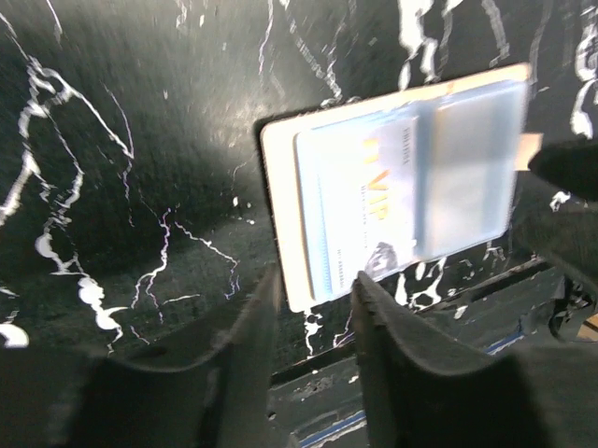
Q: What's the depth to the spot at pixel (32, 334)?
A: 169 mm
Q: What distance is the spot at pixel (545, 33) from the camera at?
A: 217 mm
Q: Please report the distance between the lens and the spot at pixel (136, 41).
A: 142 mm
Q: Of the spot at pixel (300, 300) and the spot at pixel (149, 115), which sits deeper in the scene?
A: the spot at pixel (300, 300)
Q: Is it more than 340 mm from the camera to the spot at pixel (326, 260)?
A: no
